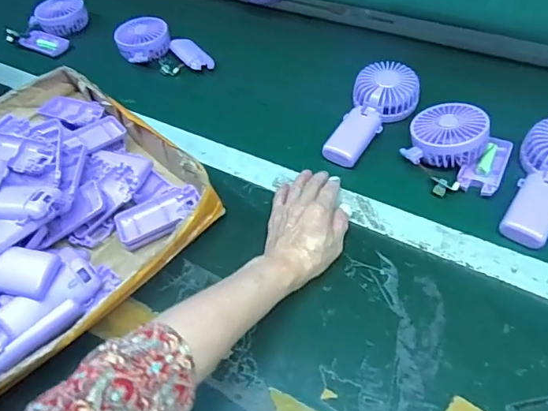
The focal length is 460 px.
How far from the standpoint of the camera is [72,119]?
24.98 inches

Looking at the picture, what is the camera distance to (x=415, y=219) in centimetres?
52.3

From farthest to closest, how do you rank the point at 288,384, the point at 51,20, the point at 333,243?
the point at 51,20 → the point at 333,243 → the point at 288,384

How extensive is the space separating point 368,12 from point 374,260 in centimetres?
52.3

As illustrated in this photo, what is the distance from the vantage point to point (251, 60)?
0.768 metres

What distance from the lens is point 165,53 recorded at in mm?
785

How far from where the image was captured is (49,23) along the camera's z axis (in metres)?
0.868

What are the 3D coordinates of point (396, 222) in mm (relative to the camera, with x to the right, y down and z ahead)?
(137, 19, 524)

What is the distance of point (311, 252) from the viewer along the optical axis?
1.524ft

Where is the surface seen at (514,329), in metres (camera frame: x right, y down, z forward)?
(0.225, 0.115, 0.444)

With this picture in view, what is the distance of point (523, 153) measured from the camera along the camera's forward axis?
562mm

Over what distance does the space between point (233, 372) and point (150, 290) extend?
0.126m

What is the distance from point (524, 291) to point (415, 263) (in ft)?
0.343

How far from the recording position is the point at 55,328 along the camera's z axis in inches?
16.28

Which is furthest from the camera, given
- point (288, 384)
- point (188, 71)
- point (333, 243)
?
point (188, 71)

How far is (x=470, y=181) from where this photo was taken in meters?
0.552

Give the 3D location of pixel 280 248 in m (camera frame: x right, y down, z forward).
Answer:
(0.006, 0.043, 0.470)

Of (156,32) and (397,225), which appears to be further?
(156,32)

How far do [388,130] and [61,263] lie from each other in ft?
1.402

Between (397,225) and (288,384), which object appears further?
(397,225)

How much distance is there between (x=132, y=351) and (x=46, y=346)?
0.482ft
